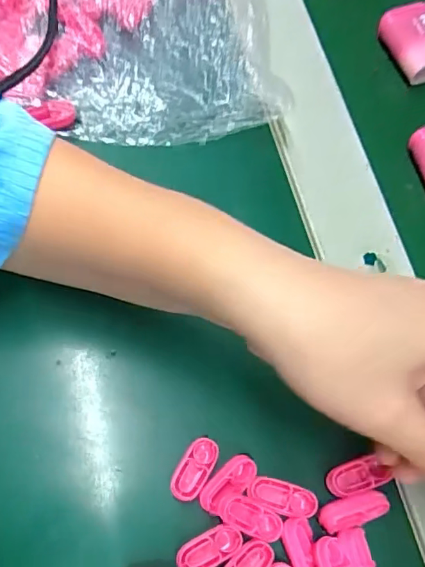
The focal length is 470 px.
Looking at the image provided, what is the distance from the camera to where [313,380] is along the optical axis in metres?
0.177

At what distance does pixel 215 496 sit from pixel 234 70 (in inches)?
9.50

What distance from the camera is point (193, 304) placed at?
0.195 meters

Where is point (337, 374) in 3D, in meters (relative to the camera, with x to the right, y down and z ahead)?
(0.043, 0.035, 0.174)

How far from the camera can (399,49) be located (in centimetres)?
37.2

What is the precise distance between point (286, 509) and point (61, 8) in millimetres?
341

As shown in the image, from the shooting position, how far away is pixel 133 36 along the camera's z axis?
32.9 centimetres

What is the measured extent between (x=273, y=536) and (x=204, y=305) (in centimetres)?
12.1

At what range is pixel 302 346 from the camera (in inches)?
6.84

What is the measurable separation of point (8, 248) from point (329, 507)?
198 millimetres

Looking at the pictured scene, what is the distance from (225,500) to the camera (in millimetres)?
217

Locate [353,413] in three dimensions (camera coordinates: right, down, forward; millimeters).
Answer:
(50, 50, 176)

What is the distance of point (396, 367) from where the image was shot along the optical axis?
17.3 centimetres

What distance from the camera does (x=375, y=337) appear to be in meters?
0.173

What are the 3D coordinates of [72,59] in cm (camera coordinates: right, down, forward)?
(-9.4, -13.5, 32.9)

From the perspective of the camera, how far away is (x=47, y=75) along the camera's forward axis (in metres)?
0.320

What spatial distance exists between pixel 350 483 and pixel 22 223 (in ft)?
0.659

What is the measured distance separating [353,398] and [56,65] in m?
0.275
